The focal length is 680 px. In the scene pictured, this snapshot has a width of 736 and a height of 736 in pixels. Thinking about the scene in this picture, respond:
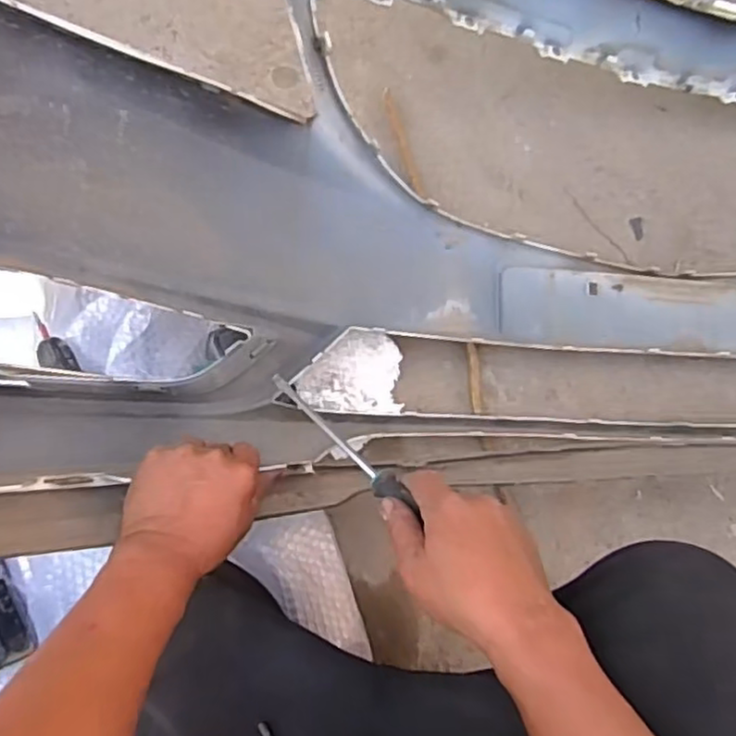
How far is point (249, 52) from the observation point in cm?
86.1

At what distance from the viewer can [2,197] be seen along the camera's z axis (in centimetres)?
56.4

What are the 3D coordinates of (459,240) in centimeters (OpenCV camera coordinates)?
(10.8, -15.0, 82.0)

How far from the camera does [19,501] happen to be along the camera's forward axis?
0.507 m

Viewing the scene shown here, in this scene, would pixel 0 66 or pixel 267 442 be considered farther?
pixel 267 442

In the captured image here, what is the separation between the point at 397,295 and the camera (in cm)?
78.9

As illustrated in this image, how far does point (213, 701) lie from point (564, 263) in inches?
24.62

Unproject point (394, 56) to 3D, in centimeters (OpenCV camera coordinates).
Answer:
(3.3, -40.0, 89.3)

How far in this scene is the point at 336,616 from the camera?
0.734 metres

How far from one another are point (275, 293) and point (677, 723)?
50.1cm

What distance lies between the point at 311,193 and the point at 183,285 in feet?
0.557

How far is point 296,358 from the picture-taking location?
726mm

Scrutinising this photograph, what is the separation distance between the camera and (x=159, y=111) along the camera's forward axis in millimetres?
636

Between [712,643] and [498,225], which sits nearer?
[712,643]

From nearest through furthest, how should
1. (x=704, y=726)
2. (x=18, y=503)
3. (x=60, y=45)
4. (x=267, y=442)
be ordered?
(x=704, y=726)
(x=18, y=503)
(x=60, y=45)
(x=267, y=442)

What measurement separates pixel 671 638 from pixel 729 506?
1.664 ft

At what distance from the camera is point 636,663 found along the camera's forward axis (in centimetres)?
44.1

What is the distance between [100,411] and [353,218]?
336mm

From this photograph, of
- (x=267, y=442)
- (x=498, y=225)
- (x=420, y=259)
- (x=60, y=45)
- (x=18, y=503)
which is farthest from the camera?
(x=498, y=225)

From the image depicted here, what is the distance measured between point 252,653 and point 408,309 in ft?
1.347

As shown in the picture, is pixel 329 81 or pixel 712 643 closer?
pixel 712 643

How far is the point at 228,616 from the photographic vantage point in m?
0.583

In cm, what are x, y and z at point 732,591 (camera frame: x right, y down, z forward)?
(25.0, 15.5, 47.5)
